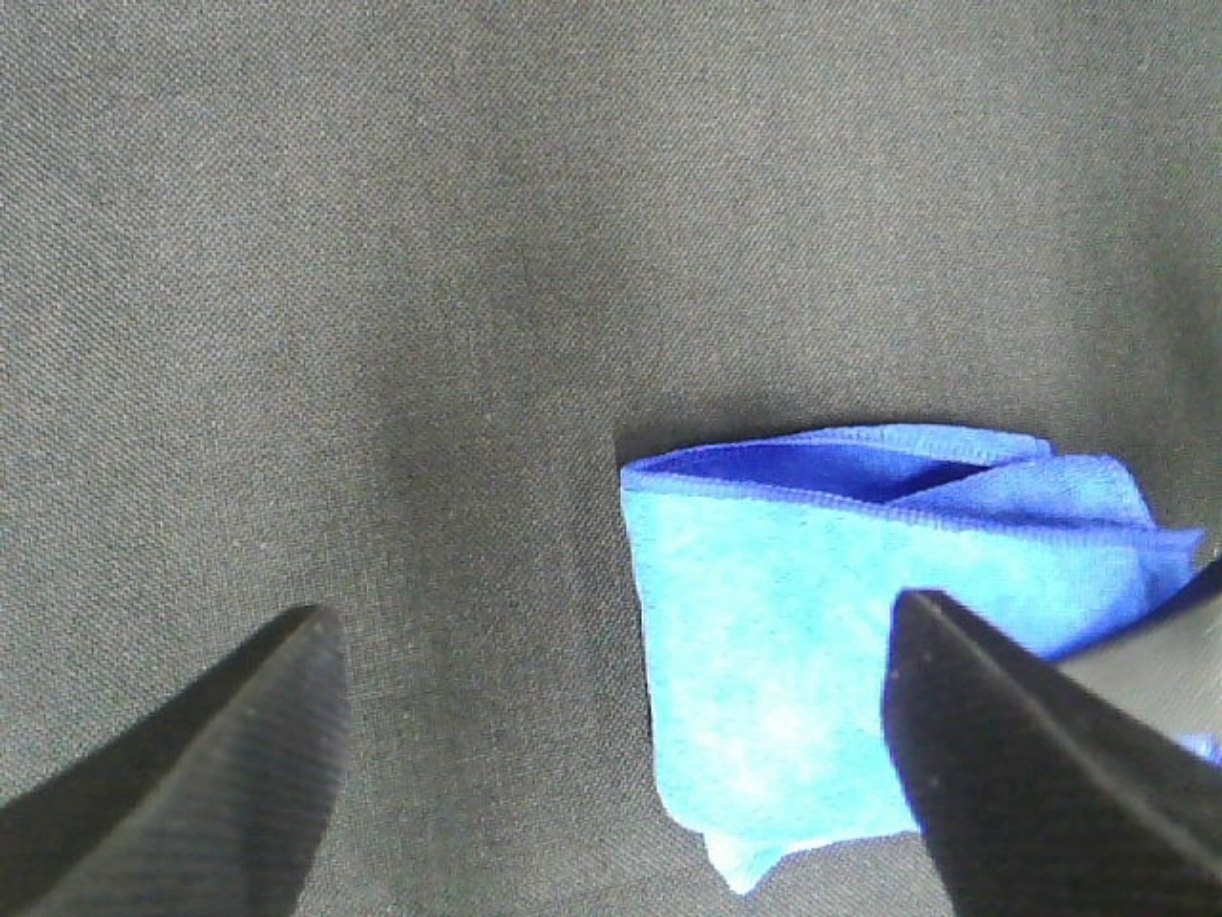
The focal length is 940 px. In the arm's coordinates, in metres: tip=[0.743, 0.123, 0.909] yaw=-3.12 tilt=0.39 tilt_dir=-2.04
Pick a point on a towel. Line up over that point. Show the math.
Towel: at (778, 549)
Spot straight below the gripper: (485, 505)
Error right in the picture ≈ 0.086 m
Error up in the picture ≈ -0.010 m
Picture right, in the arm's axes = (cos(yaw), sin(yaw)) = (cos(-3.12), sin(-3.12)) = (-1.000, -0.022)
Picture up, in the arm's axes = (-sin(yaw), cos(yaw)) = (0.022, -1.000)
Move = error right · picture right + error up · picture up = 0.086 · (-1.000, -0.022) + (-0.010) · (0.022, -1.000) = (-0.086, 0.008) m
New position = tip + move = (0.743, 0.123) + (-0.086, 0.008) = (0.657, 0.131) m
Distance to move = √((-0.086)² + 0.008²) = 0.086 m
Lined up to begin with (within 0.02 m)? 0.086 ≥ 0.02, so no
